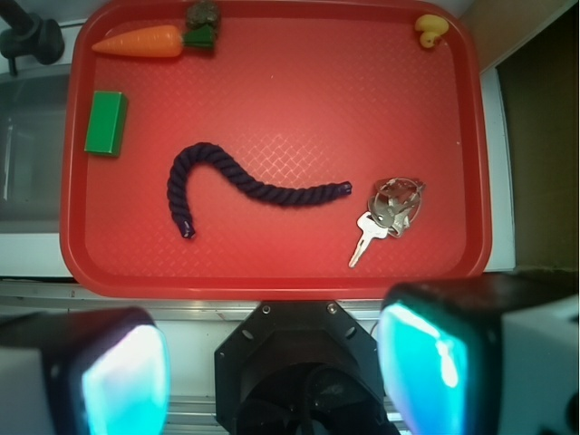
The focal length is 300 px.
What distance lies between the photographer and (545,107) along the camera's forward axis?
0.812ft

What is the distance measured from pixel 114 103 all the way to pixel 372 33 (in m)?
0.263

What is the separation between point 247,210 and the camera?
11.05 inches

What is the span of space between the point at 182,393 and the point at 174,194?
0.606ft

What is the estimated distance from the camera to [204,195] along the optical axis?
11.03 inches

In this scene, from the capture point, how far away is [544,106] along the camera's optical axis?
248 mm

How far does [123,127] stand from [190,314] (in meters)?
0.188

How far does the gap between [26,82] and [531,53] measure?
1.657 feet

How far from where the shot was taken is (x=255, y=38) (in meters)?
0.291

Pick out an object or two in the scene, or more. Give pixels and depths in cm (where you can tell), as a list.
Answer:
- blue rope (240, 178)
- red tray (272, 275): 27.8 cm
- orange carrot (140, 42): 27.5 cm
- green block (106, 123): 26.8 cm
- yellow duck (431, 30): 28.7 cm

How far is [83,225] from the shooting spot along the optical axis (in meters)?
0.274

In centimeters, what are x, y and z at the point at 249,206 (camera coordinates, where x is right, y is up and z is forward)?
(-2.4, 1.5, 28.1)

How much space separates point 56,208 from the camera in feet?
0.912

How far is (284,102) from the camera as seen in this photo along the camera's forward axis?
0.948 feet

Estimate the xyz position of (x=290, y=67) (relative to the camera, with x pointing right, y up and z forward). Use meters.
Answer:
(0.015, 0.152, 0.291)
